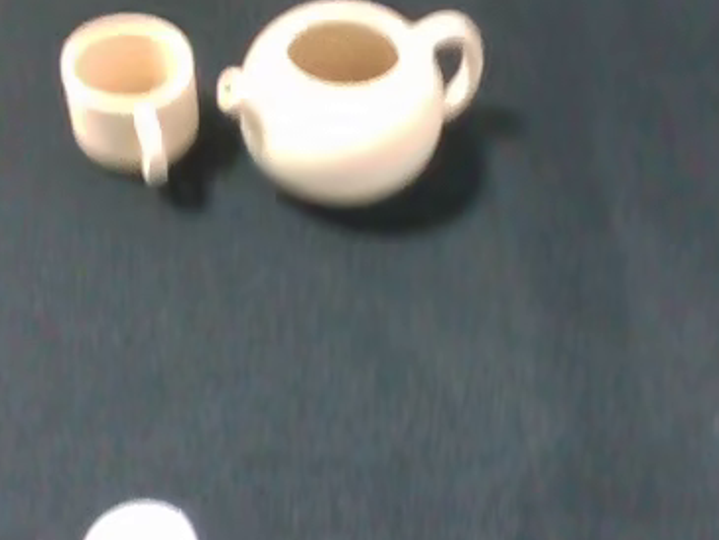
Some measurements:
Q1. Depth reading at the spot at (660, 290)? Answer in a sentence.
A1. Its depth is about 19.8 inches.

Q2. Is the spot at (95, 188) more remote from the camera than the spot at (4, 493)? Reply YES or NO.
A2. YES

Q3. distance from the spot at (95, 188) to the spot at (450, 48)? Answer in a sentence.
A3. I'd say 7.4 inches.

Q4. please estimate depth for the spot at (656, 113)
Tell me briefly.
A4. Roughly 22.6 inches.

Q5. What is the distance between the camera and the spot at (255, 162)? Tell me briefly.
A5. Depth: 21.2 inches.

